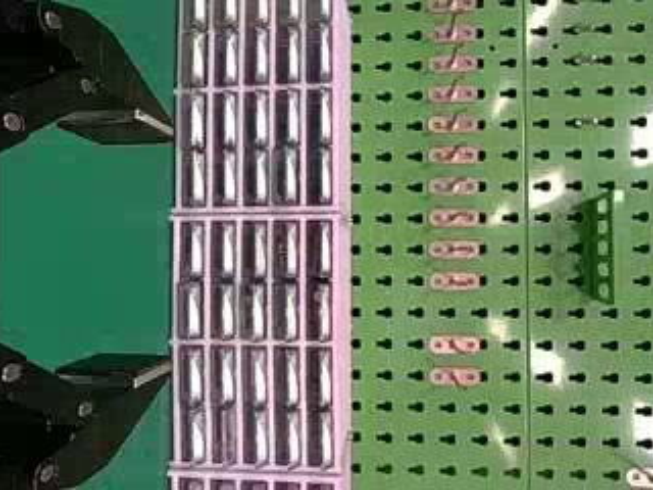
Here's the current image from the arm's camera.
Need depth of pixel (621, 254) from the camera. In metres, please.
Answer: That's 0.580 m.
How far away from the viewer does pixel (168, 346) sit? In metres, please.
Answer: Roughly 0.595 m from the viewpoint.
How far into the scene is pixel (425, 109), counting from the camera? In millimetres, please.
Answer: About 702 mm.
